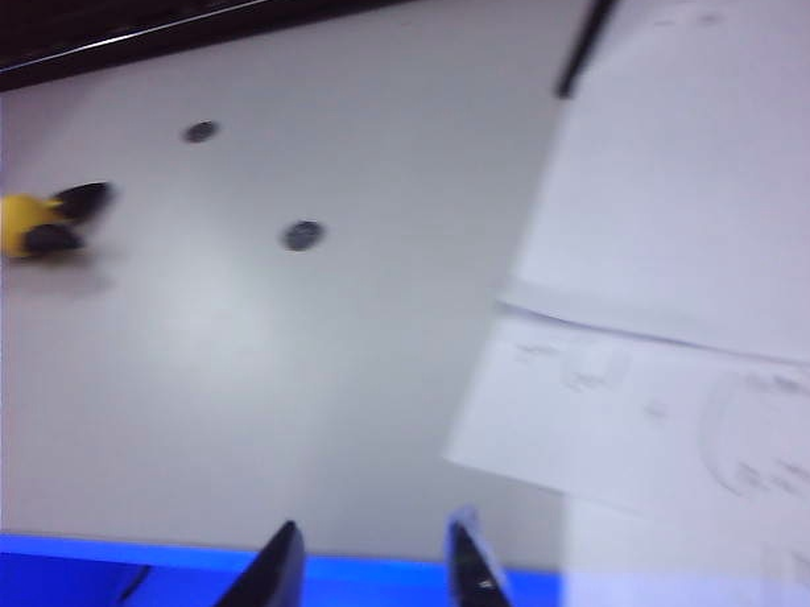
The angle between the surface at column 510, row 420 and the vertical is 90°.
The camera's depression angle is 49°.
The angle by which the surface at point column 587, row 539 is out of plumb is 89°.
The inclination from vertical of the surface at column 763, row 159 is 90°.
